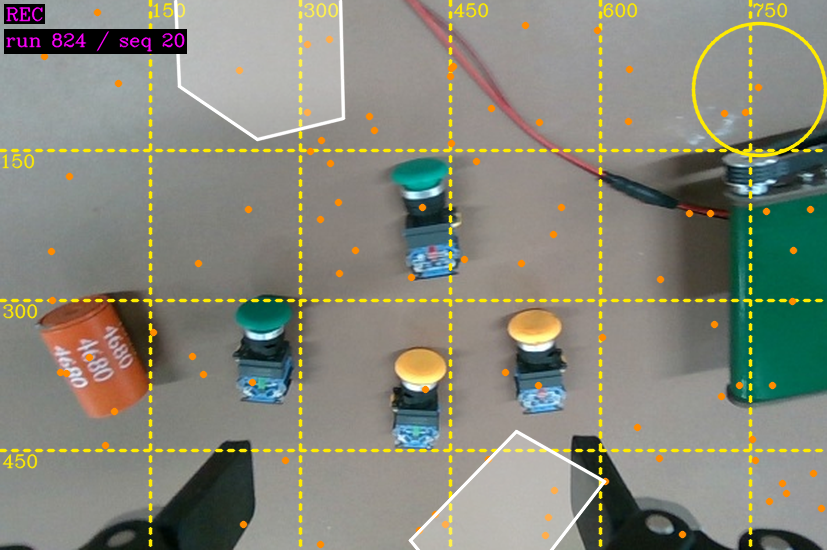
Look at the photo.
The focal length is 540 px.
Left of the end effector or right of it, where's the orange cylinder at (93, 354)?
Left.
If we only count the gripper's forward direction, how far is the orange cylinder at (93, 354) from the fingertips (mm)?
Approx. 210 millimeters.
